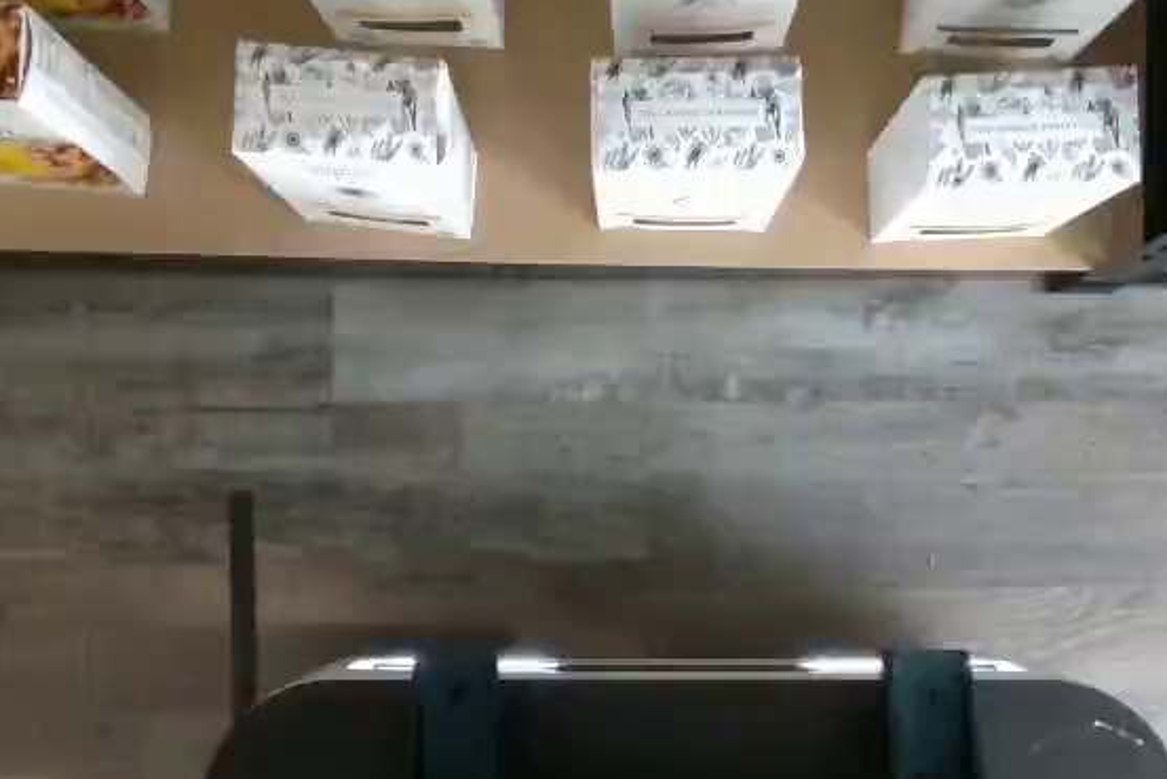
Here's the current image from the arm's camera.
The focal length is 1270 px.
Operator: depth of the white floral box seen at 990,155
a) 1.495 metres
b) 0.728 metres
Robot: b
